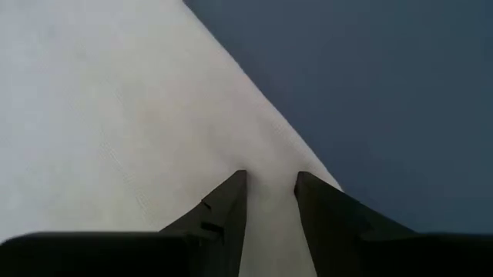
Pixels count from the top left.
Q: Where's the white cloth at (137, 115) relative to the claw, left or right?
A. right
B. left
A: B.
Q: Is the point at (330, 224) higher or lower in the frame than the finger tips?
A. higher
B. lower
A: B.
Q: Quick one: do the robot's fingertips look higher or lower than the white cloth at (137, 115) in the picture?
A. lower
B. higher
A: A.
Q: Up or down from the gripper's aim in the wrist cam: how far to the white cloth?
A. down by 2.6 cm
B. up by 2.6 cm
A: B.
